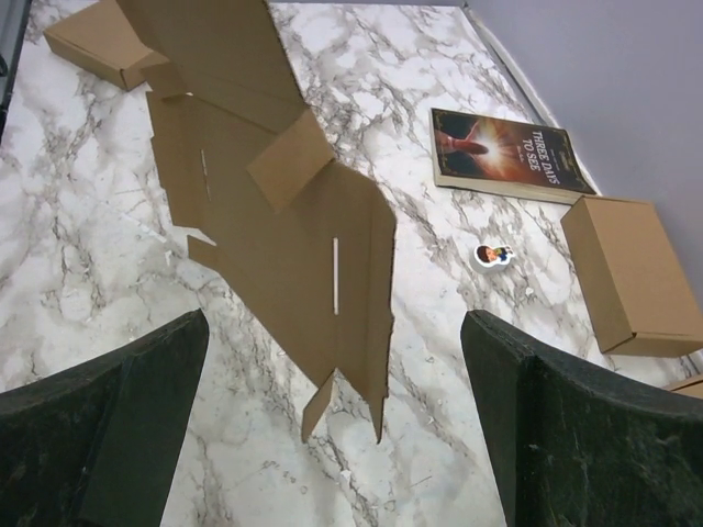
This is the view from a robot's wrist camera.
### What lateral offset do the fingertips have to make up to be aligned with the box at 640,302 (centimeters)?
31 centimeters right

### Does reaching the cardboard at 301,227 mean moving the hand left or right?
left

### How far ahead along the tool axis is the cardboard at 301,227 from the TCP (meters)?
0.09 meters

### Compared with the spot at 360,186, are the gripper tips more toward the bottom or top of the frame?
bottom

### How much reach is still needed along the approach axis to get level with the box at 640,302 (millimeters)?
165 millimeters

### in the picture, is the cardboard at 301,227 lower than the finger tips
no

